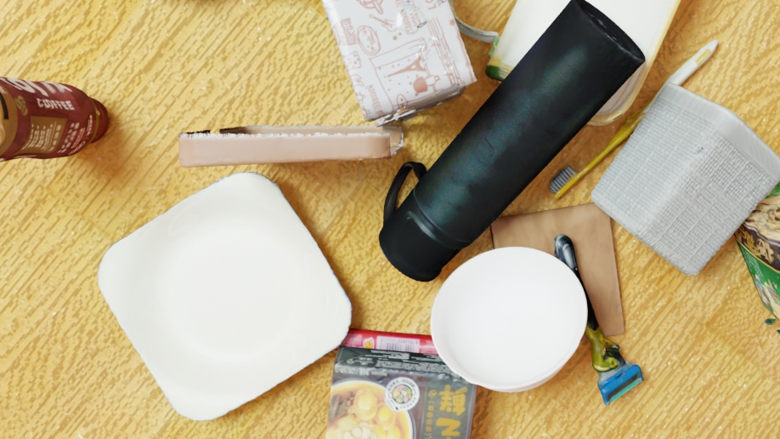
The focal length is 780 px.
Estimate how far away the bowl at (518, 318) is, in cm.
60.2
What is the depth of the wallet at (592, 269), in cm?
65.1
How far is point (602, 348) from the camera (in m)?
0.625
